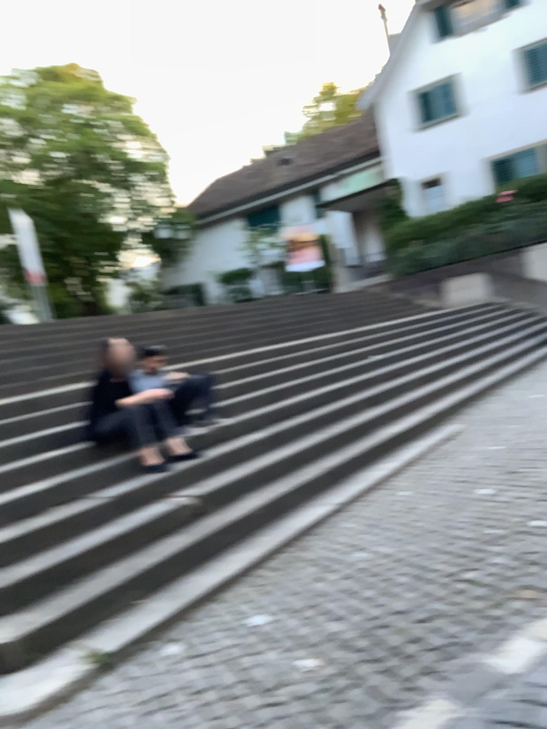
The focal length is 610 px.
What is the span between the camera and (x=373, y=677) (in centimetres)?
238

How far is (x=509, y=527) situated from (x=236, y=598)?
5.40 feet

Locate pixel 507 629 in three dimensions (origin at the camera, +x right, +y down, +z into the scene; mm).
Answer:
(978, 1136, 2553)

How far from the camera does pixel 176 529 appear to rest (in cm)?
401

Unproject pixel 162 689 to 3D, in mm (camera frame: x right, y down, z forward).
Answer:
(-461, 1397, 2576)

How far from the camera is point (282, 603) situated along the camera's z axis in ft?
10.3

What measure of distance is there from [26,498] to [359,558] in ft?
7.23

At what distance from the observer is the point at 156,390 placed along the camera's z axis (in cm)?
489

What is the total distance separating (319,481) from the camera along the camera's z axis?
4910 mm

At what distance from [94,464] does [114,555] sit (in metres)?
1.17

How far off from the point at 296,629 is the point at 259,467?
7.13 feet

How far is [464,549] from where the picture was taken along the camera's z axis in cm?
340

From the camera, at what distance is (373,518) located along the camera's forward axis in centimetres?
418

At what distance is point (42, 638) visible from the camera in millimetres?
2908

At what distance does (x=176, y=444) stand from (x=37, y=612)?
210 centimetres

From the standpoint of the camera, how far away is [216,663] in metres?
2.69

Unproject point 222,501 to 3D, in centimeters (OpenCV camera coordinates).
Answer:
(-37, 106, 450)
